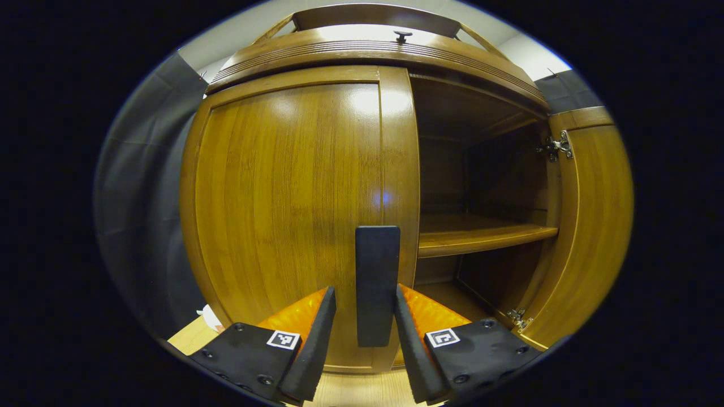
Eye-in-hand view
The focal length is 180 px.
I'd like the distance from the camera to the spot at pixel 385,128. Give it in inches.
Close to 6in.
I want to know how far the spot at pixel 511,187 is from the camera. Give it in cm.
Roughly 30cm from the viewpoint.
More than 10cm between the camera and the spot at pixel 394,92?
yes
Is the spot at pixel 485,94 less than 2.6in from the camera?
no
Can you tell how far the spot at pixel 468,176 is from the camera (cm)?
It's 49cm away.
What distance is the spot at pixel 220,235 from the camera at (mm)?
Its depth is about 152mm.
